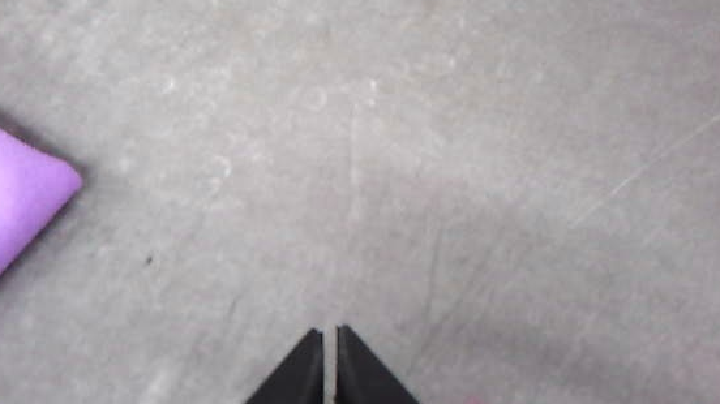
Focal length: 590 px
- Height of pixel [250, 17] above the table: 0 mm.
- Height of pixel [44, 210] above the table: 21 mm.
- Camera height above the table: 253 mm.
